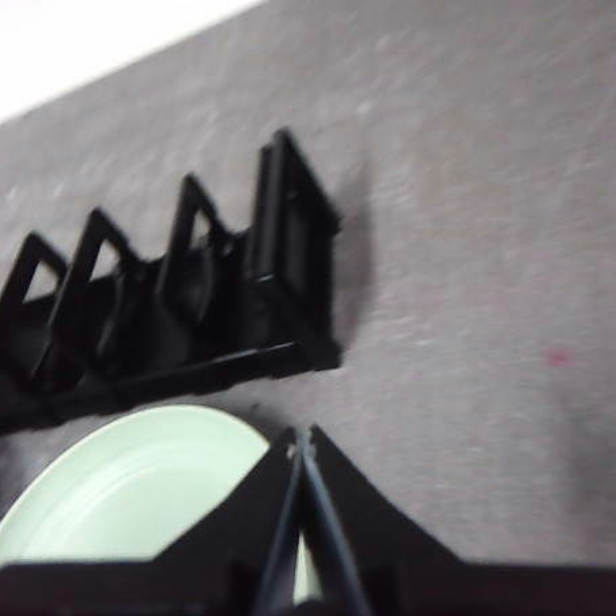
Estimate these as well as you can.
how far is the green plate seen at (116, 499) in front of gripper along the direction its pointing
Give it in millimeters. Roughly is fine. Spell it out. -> one hundred eighty-three millimetres
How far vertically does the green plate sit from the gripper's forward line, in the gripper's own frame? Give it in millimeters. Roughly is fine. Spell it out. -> down by one hundred forty-five millimetres
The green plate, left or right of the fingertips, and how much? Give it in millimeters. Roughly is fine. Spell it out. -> left by one hundred six millimetres
